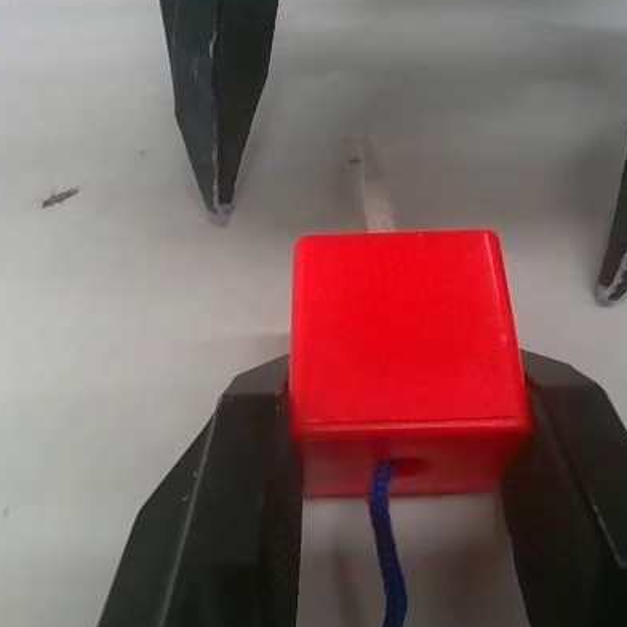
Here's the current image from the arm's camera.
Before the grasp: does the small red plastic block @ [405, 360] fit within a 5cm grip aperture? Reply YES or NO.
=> YES
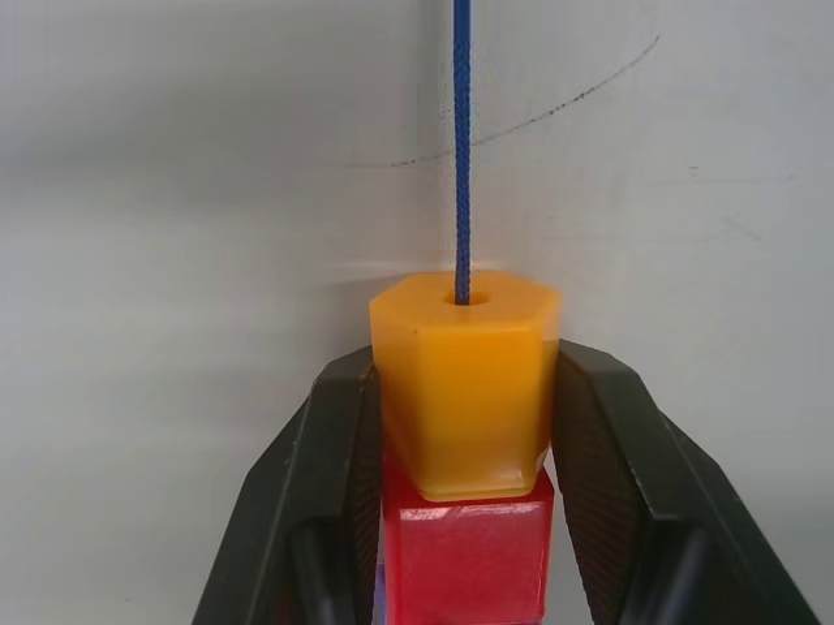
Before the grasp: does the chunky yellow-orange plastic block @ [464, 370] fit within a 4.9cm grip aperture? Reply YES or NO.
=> YES
